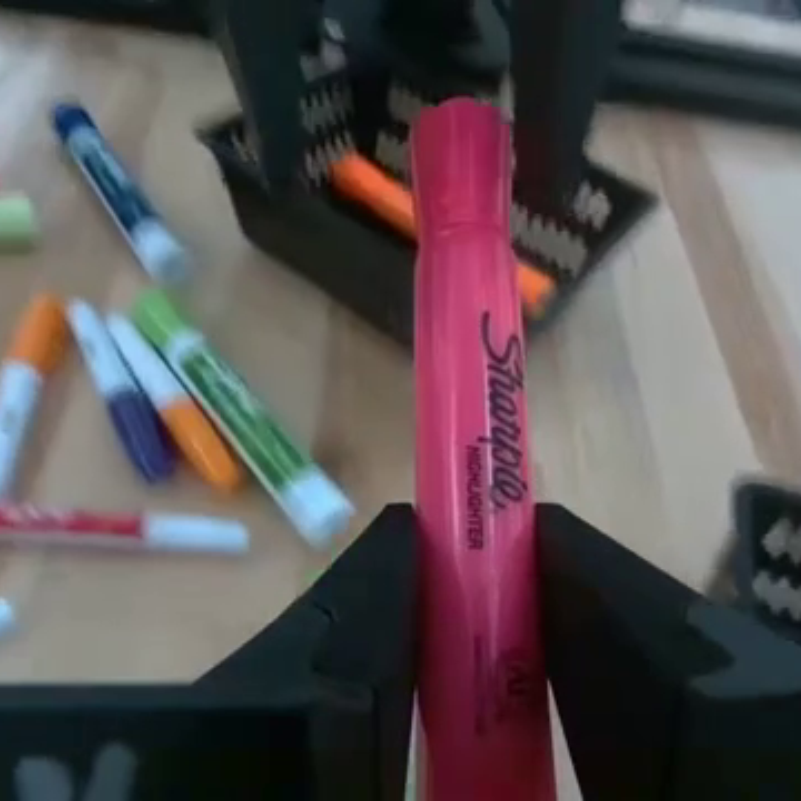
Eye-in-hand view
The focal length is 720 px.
Query: The green marker at (305, 492): still ahead of the fingertips after they advance 23 centimetres in the direction they face? Yes or no?
Result: No.
Query: What distance separates the light-blue marker at (163, 256) from the camera?
Result: About 28.5 centimetres.
Query: Relative to the gripper, how far over to the left or right is the light-blue marker at (163, 256)?
Result: Left: 10.7 centimetres.
Query: what sideways move puts the gripper in line with the green marker at (305, 492)?
Result: Left: 4.2 centimetres.
